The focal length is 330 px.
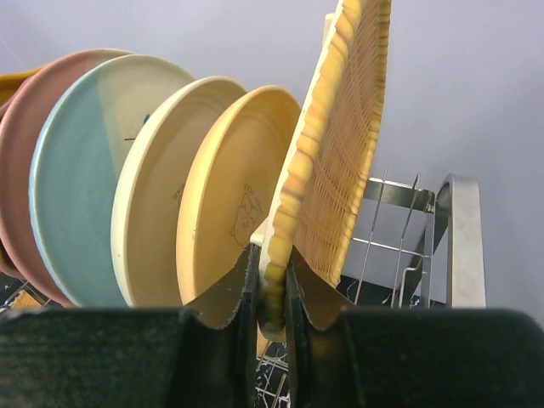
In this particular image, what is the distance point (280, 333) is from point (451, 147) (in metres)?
0.386

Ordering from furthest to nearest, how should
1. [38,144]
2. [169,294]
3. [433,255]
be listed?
[433,255] > [169,294] > [38,144]

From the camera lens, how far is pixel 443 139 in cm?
40.9

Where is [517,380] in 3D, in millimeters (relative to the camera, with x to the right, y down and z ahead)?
(22, 16, 30)

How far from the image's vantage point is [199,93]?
21.5cm

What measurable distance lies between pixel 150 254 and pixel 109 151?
0.249 ft

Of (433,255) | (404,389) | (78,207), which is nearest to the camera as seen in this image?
(404,389)

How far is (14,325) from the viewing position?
1.28 inches

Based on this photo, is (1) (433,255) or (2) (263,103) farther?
(1) (433,255)

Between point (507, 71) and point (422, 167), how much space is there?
0.144 meters

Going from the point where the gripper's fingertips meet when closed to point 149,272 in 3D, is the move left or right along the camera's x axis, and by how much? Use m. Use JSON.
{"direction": "left", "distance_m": 0.076}

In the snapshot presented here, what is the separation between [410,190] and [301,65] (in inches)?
7.92

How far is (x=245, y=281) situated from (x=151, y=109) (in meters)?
0.199

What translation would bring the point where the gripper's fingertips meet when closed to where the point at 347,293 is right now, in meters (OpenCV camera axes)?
(0.143, 0.150, 0.504)

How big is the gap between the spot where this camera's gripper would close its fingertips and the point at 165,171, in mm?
118

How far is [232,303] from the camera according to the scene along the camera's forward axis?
8.2 cm

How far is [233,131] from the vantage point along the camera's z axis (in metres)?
0.211

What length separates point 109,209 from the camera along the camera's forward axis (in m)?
0.222

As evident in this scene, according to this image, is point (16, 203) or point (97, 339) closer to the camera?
point (97, 339)

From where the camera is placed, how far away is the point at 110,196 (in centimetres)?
22.3

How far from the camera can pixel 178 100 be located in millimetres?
191

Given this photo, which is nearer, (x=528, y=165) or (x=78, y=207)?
(x=78, y=207)

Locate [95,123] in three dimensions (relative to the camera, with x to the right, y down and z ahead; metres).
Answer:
(-0.115, -0.054, 0.210)

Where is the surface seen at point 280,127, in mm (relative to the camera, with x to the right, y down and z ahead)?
(4, -64, 267)

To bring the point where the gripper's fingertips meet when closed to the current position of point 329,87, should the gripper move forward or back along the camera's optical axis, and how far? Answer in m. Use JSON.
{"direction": "back", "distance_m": 0.038}

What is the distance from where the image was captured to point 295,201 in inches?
4.15

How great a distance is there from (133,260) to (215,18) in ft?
1.099
